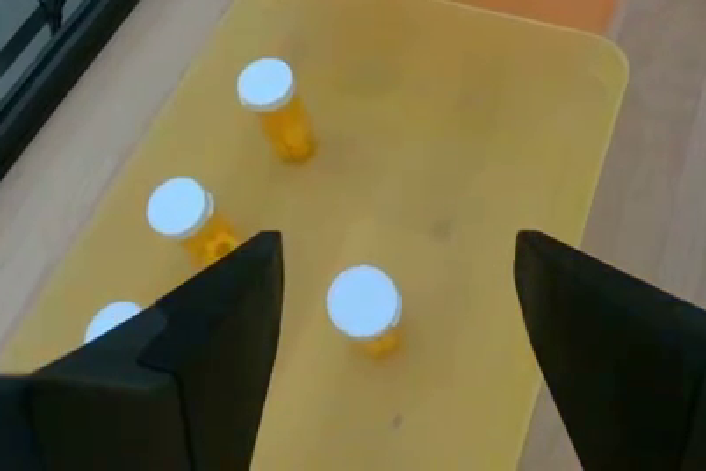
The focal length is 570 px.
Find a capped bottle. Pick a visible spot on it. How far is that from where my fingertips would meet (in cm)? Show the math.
Where the fingertips would meet: pixel (403, 259), depth ≈ 11.0 cm
Capped bottle: pixel (364, 311), depth ≈ 20.4 cm
Ahead = object depth - fingertip depth = 20.4 - 11.0 = 9.4 cm
Right of the fingertips ≈ -0.5 cm
Down from the fingertips ≈ 3.5 cm
Total distance = sqrt(ahead^2 + right^2 + down^2) = sqrt(9.4^2 + (-0.5)^2 + 3.5^2) = 10.0 cm
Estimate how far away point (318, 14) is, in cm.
31.2
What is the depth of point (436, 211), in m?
0.28
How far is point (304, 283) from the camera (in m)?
0.28
